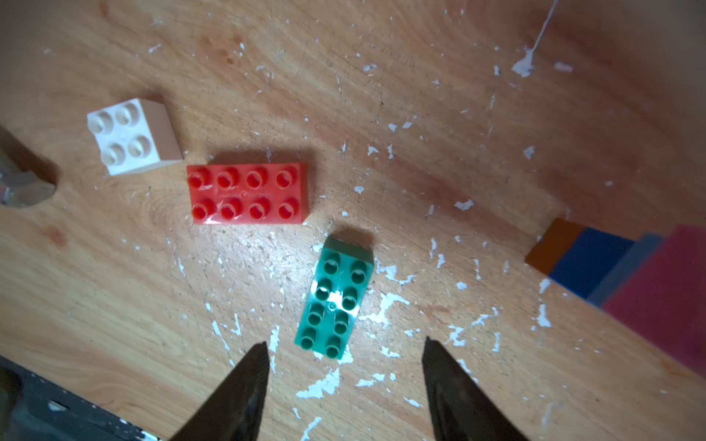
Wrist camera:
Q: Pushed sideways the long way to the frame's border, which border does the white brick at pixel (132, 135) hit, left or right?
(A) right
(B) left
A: (A)
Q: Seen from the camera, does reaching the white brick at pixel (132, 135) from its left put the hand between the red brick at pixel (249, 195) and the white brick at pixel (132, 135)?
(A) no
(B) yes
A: (A)
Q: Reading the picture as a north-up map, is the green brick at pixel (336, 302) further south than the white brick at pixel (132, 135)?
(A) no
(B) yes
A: (B)
